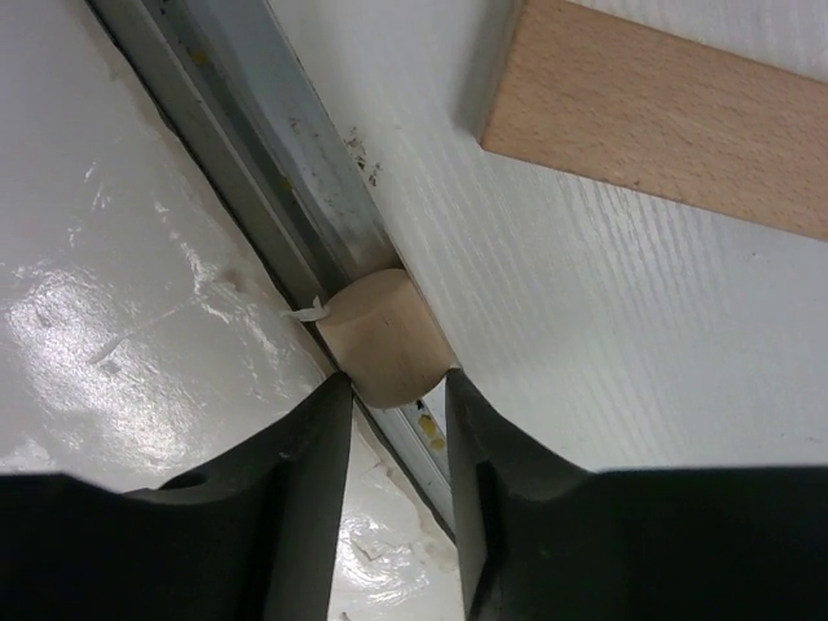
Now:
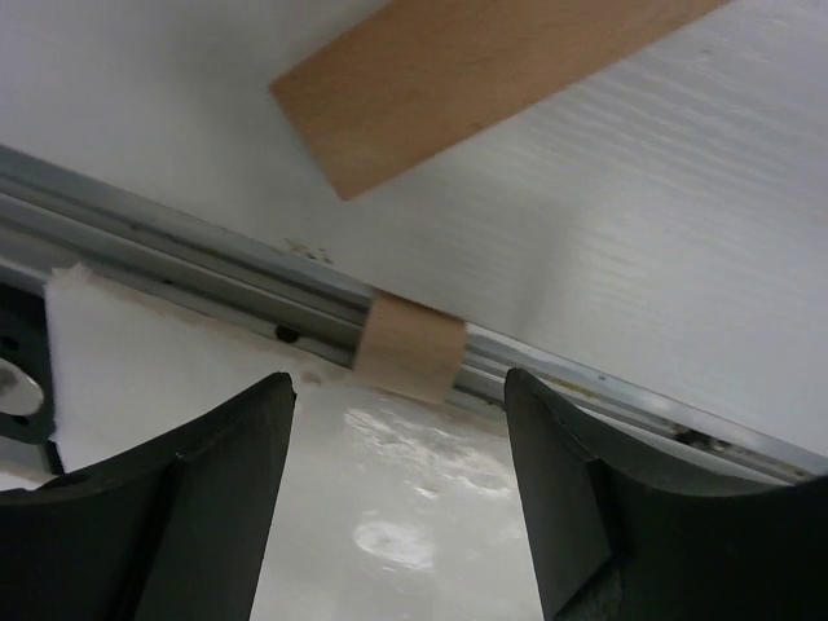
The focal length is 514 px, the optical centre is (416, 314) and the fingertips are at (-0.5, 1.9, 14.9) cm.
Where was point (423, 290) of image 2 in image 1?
[438, 292]
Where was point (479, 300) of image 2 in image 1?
[473, 332]
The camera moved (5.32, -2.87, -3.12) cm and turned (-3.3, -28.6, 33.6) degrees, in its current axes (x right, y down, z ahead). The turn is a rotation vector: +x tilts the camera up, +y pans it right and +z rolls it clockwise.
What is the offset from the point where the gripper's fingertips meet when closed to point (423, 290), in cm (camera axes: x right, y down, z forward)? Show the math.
In image 1: (438, 292)
Lens distortion: small
With the camera's turn undone = (438, 292) rotated by (3.3, 28.6, -33.6) degrees = (679, 166)
Parallax in x = 679 - 423 = 256 px
Pixels from centre = 679 - 416 = 263 px
Depth = (focal length · move right - pixels from centre · move ahead) / parallax = (514 · 5.32 - 263 · (-3.12)) / 256 = (2734.48 - (-820.56)) / 256 = 3555.04 / 256 = 13.9 cm
Right of the camera = (x - centre x) · depth / focal length = (423 - 416) · 13.9 / 514 = 0.2 cm
Down from the camera = (y - centre y) · depth / focal length = (290 - 314) · 13.9 / 514 = -0.6 cm
Offset = (right, down, depth) - fingertips = (0.2, -0.6, 13.9) - (-0.5, 1.9, 14.9) = (0.7, -2.5, -1.0) cm
Would closing now pinch that exact spot? no
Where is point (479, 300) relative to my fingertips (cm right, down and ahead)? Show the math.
In image 1: (473, 332)
Lens distortion: small
With the camera's turn undone = (473, 332) rotated by (3.3, 28.6, -33.6) degrees = (748, 177)
Parallax in x = 748 - 479 = 269 px
Pixels from centre = 748 - 416 = 332 px
Depth = (focal length · move right - pixels from centre · move ahead) / parallax = (514 · 5.32 - 332 · (-3.12)) / 269 = (2734.48 - (-1035.84)) / 269 = 3770.32 / 269 = 14.0 cm
Right of the camera = (x - centre x) · depth / focal length = (479 - 416) · 14.0 / 514 = 1.7 cm
Down from the camera = (y - centre y) · depth / focal length = (300 - 314) · 14.0 / 514 = -0.4 cm
Offset = (right, down, depth) - fingertips = (1.7, -0.4, 14.0) - (-0.5, 1.9, 14.9) = (2.2, -2.3, -0.9) cm
Would closing now pinch that exact spot? no
